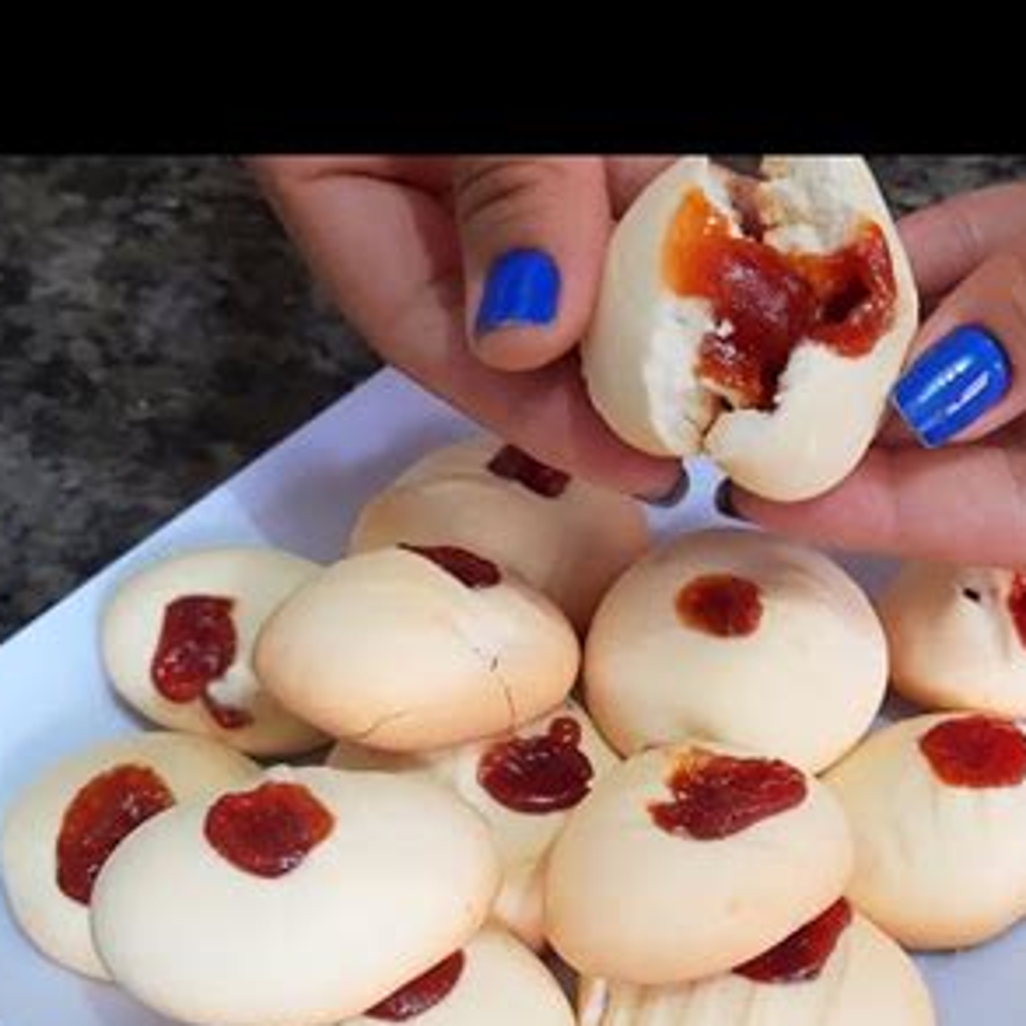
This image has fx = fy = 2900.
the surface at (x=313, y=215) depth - 16.8 inches
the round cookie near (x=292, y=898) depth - 15.5 inches
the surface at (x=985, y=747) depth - 17.2 inches
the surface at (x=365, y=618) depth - 16.6 inches
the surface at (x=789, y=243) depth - 15.6 inches
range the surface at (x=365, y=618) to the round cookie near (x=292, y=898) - 1.9 inches
